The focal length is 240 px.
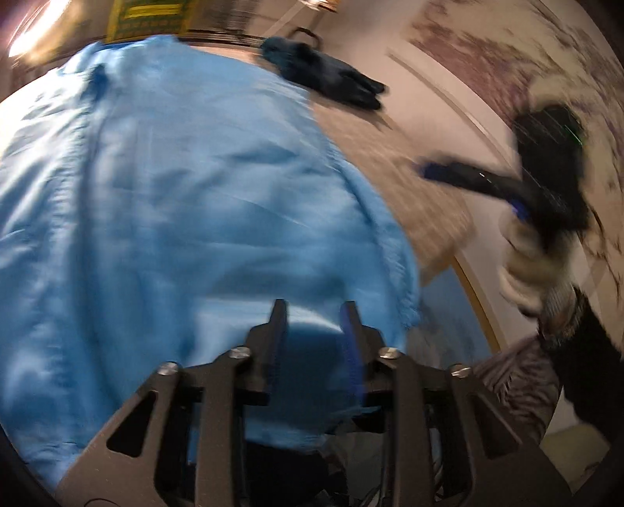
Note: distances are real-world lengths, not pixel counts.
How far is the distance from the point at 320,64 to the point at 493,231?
0.927 m

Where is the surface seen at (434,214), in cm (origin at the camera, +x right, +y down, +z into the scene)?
(23.4, -6.9, 40.6)

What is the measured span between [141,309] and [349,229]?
18.2cm

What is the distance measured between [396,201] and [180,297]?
326 mm

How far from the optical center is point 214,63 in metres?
0.284

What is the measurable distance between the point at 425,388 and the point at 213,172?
0.216 metres

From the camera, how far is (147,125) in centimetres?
17.9

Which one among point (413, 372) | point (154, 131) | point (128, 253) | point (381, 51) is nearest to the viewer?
point (413, 372)

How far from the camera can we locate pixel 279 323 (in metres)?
0.100

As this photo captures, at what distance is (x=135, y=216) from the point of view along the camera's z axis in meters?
0.140

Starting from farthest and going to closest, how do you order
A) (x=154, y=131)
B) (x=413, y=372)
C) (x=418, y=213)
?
(x=418, y=213) > (x=154, y=131) > (x=413, y=372)

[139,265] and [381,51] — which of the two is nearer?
[139,265]

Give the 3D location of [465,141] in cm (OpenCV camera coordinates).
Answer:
(69.8, -49.6, 83.2)

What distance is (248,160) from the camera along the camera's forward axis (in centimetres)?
21.8

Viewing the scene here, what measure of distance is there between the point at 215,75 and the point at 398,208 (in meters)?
0.355

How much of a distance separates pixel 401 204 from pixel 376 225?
158mm

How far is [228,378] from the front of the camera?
2.52 inches

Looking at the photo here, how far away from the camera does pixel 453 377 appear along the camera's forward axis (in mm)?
63

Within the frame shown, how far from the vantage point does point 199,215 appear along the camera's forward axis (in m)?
0.170

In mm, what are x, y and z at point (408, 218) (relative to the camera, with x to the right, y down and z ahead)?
(150, -50, 345)

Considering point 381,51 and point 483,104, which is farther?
point 381,51

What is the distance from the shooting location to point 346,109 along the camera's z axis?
46.1 cm

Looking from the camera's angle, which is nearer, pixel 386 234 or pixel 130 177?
pixel 130 177
